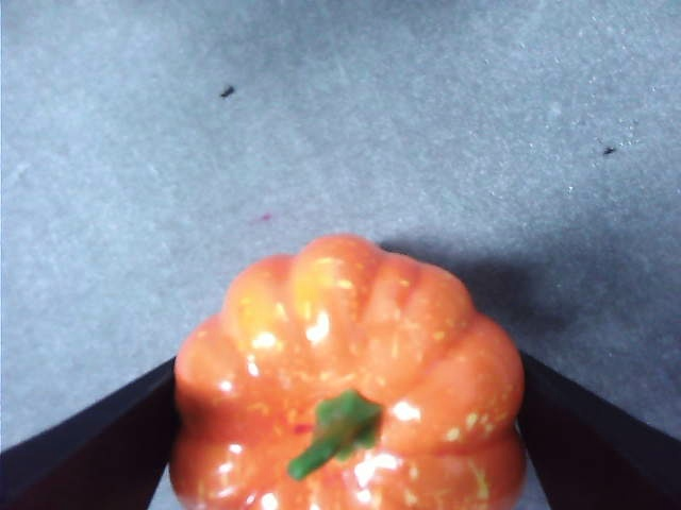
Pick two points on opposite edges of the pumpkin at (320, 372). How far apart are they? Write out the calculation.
Real size: about 7.2 cm
Endpoints: (176, 372), (522, 372)
Size in the image = 522 - 176 = 346 px
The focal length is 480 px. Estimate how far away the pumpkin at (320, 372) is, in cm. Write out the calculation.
Distance from the camera = focal length * real size / size in the image = 480 * 7.2 / 346 = 10.0 cm
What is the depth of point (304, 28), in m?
0.15
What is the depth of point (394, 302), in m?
0.10
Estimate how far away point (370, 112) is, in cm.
15.2
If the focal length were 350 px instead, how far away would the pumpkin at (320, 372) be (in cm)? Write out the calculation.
Distance from the camera = focal length * real size / size in the image = 350 * 7.2 / 346 = 7.3 cm
